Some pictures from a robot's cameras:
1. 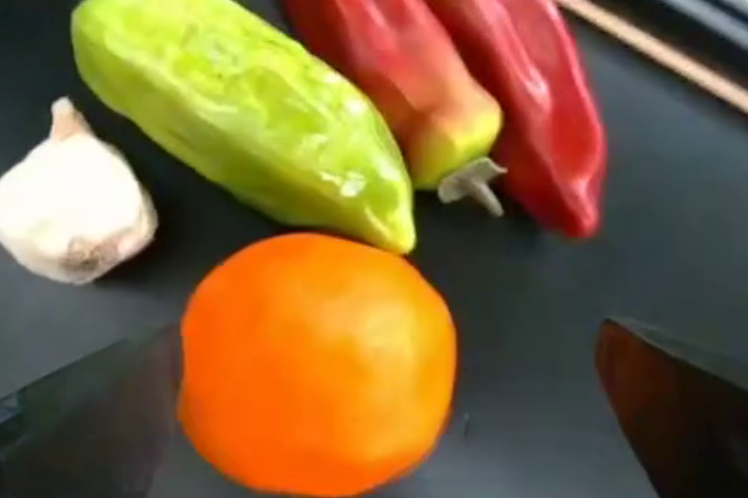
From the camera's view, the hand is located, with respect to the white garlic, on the right.
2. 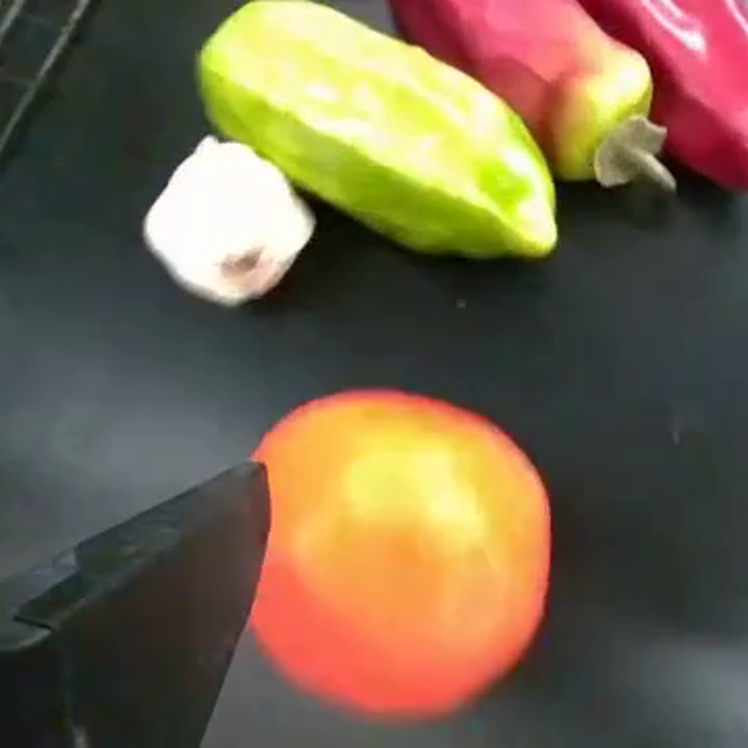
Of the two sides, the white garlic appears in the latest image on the left.
